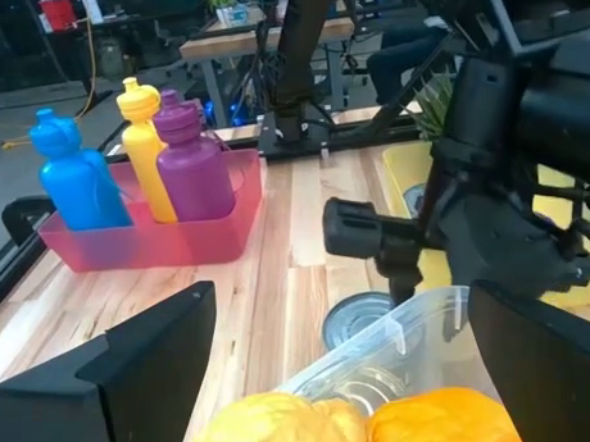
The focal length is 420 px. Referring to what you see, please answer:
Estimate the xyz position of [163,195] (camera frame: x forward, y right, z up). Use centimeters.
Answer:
(57.0, -17.7, 3.5)

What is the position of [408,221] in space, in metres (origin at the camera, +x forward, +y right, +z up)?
(0.278, 0.077, 0.000)

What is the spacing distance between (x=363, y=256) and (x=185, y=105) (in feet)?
0.888

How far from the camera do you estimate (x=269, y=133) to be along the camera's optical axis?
0.751 m

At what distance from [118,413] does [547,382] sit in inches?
2.95

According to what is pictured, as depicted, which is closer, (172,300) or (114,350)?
(114,350)

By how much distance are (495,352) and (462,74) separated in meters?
0.186

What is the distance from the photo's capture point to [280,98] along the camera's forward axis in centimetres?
65.5

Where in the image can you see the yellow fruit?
[282,420]

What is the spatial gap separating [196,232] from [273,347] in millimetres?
165

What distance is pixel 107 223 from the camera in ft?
1.673

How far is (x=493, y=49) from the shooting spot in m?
0.204

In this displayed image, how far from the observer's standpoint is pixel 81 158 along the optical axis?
48.2cm

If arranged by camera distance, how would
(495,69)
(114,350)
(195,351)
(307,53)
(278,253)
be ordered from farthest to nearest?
(307,53)
(278,253)
(495,69)
(195,351)
(114,350)

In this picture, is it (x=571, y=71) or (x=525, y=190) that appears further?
(x=525, y=190)

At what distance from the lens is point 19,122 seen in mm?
3941

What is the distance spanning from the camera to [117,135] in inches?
135.83

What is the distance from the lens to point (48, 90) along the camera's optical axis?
4.738m
